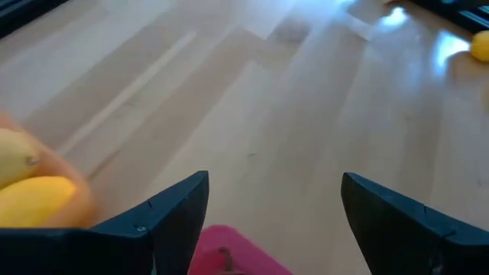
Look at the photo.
the move, not forward, that aims the claw at the yellow lemon located at column 34, row 198? -> 15.6 cm to the left and 4.0 cm down in the tool frame.
The yellow lemon located at column 34, row 198 — depth? -> I'd estimate 16.9 cm.
